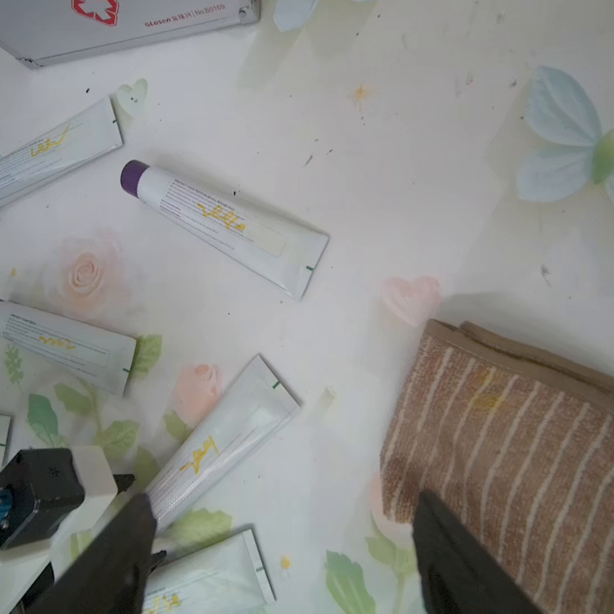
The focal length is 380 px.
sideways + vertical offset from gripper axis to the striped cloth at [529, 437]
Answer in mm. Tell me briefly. Shift 144 mm to the right and 86 mm down.
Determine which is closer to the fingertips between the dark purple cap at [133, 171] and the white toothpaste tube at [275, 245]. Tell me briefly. The white toothpaste tube is closer.
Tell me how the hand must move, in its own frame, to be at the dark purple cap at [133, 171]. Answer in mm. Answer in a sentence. Move the gripper 125 mm to the left, 30 mm up and 248 mm forward.
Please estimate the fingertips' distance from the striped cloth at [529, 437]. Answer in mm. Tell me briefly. 195 mm from the fingertips.
